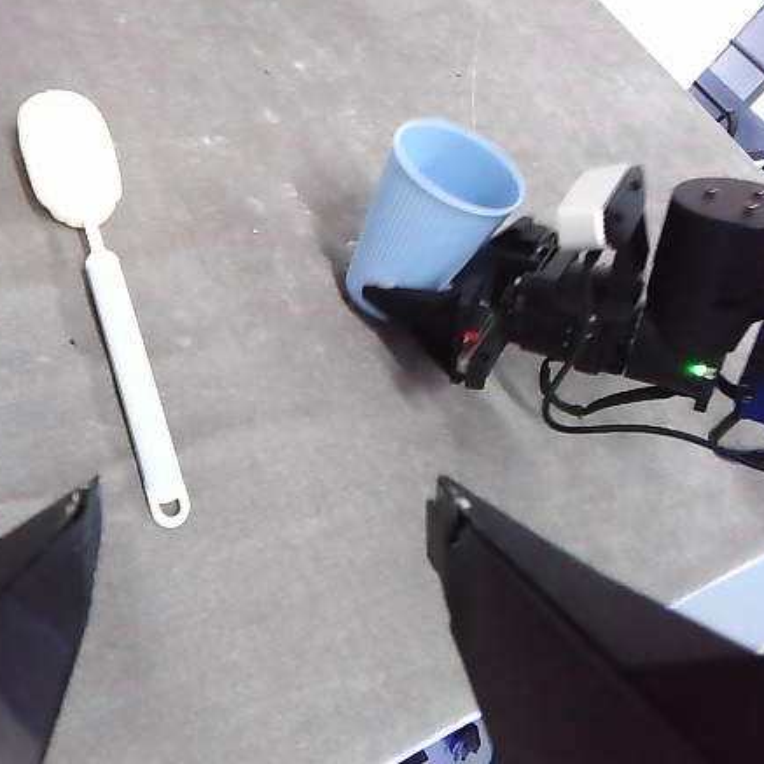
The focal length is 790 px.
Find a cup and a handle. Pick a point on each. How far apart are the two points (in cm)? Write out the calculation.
Cup: at (430, 231), depth ~ 44.3 cm
Handle: at (158, 462), depth ~ 39.9 cm
Difference in the image plane ~ 19.1 cm
Depth difference = 44.3 - 39.9 = 4.4 cm
Distance = sqrt(difference in the image plane**2 + depth difference**2) = sqrt(19.1**2 + 4.4**2) = 19.6 cm
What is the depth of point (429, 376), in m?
0.520
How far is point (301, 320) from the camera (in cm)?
50.9
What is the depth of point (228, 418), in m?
0.445
